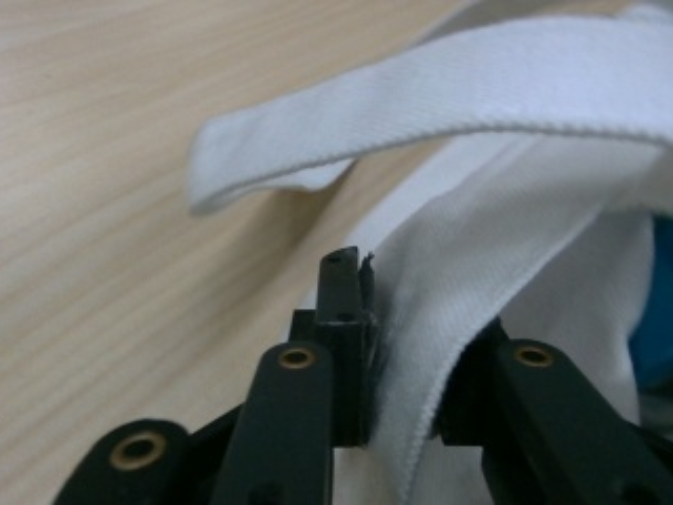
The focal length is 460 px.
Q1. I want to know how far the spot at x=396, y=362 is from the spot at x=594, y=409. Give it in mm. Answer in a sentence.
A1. From the spot at x=396, y=362 to the spot at x=594, y=409 it is 35 millimetres.

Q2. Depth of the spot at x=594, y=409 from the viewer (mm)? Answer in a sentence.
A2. The z-distance from the camera to the spot at x=594, y=409 is 59 millimetres.

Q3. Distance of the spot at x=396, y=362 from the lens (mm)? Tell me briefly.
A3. The spot at x=396, y=362 is at a depth of 85 millimetres.

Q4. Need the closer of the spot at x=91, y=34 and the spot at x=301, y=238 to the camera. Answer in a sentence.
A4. Looking at the spot at x=91, y=34 and the spot at x=301, y=238, what sits nearer the lens is the spot at x=301, y=238.

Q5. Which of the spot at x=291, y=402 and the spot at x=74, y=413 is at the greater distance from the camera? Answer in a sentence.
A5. Between the spot at x=74, y=413 and the spot at x=291, y=402, the one that lies farther from the camera is the spot at x=74, y=413.

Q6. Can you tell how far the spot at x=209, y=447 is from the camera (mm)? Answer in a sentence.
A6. From the viewpoint of this photo, the spot at x=209, y=447 is 65 millimetres away.

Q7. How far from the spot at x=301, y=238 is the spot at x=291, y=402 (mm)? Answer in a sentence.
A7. The vector from the spot at x=291, y=402 to the spot at x=301, y=238 has a length of 131 millimetres.

